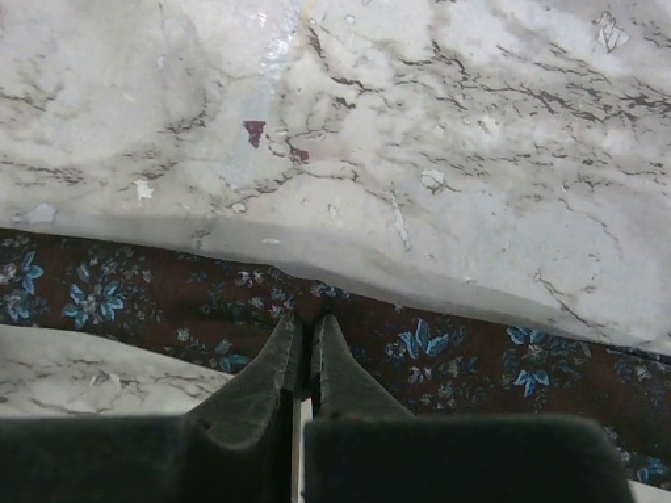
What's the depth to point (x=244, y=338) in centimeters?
18.5 cm
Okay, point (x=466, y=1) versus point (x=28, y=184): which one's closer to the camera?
Point (x=466, y=1)
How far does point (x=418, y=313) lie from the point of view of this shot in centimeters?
18.0 cm
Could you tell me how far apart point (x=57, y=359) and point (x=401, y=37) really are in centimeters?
17.6 cm
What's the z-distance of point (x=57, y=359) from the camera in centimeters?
20.2 cm
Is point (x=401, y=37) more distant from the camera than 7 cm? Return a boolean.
True
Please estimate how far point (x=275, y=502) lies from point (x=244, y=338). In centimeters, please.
12.8 cm
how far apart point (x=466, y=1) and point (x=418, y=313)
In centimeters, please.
10.2 cm
